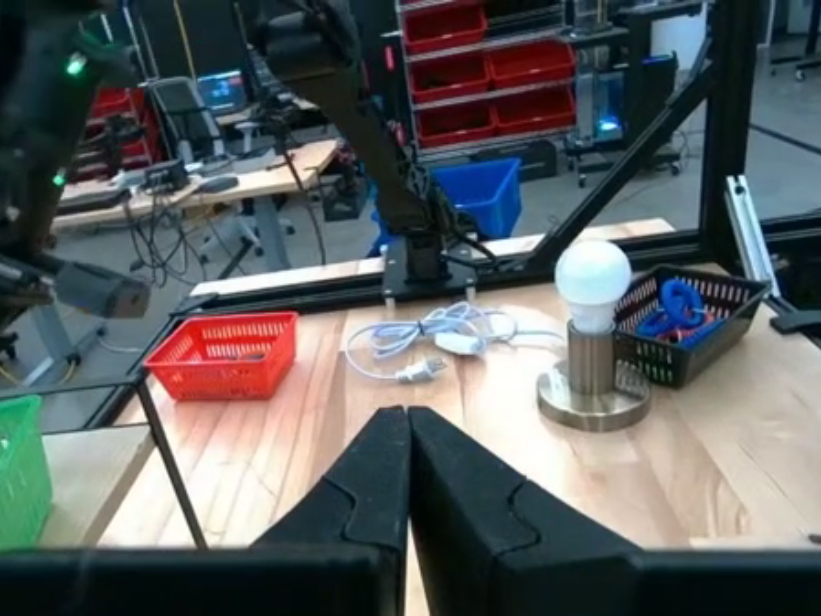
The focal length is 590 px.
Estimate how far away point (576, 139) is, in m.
4.08
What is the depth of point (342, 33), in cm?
52.8
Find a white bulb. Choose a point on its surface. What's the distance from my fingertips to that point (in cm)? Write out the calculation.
Where the fingertips would meet: pixel (409, 438), depth ≈ 11.0 cm
White bulb: pixel (595, 273), depth ≈ 47.4 cm
Forward = object depth - fingertip depth = 47.4 - 11.0 = 36.4 cm
Right of the fingertips ≈ 18.3 cm
Down from the fingertips ≈ -6.8 cm
Total distance = √(forward² + right² + down²) = √(36.4² + 18.3² + (-6.8)²) = 41.3 cm
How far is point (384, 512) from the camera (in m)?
0.07
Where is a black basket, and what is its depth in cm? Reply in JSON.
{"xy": [671, 364], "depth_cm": 52.3}
